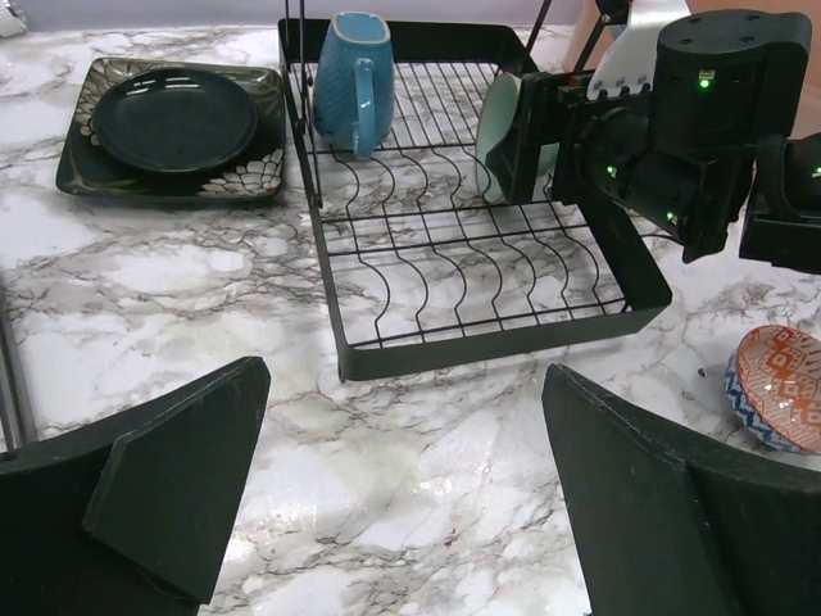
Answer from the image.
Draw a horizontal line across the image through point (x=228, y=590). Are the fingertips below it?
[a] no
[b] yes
a
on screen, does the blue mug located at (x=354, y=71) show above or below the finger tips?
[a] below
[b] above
b
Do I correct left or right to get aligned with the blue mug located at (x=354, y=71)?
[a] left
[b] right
a
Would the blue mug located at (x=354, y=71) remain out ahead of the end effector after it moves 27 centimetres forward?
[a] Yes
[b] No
a
